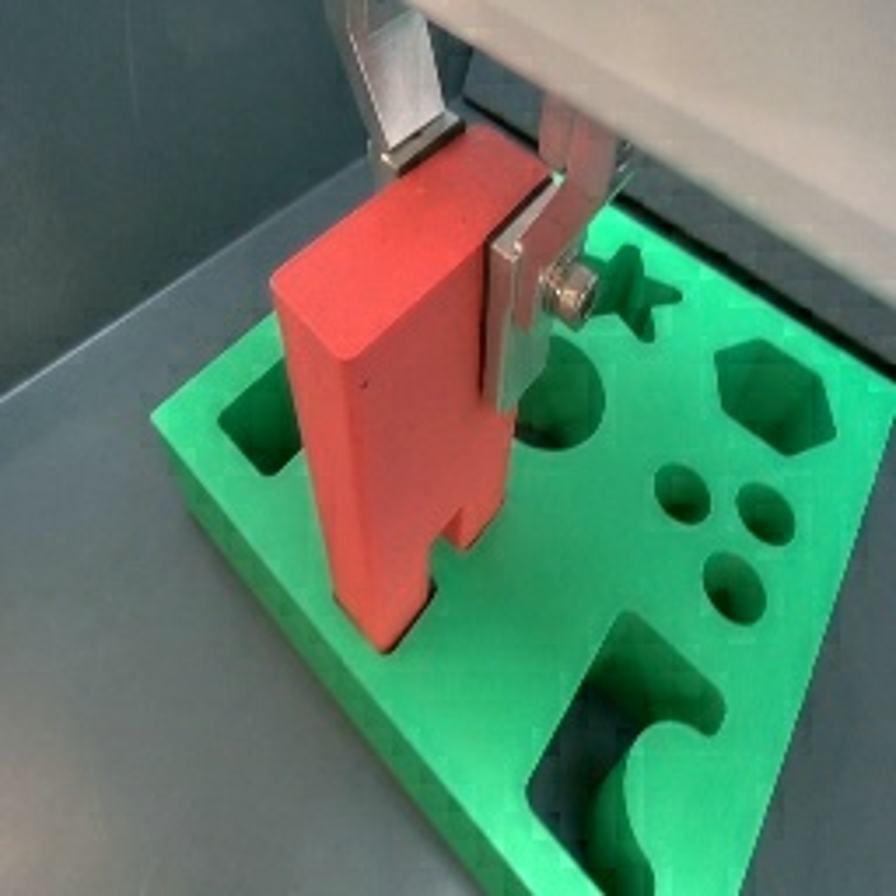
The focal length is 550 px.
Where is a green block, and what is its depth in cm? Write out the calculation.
Position in the image: (603, 691)
Edges: (356, 719), (832, 345)
Span in the image = sqrt((832 - 356)^2 + (719 - 345)^2) = 605 px
Physical span: about 24.3 cm
Depth = focal length * physical span / span in the image = 550 * 24.3 / 605 = 22.1 cm
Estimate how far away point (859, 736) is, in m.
0.215
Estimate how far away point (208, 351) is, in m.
0.298
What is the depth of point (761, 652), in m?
0.178
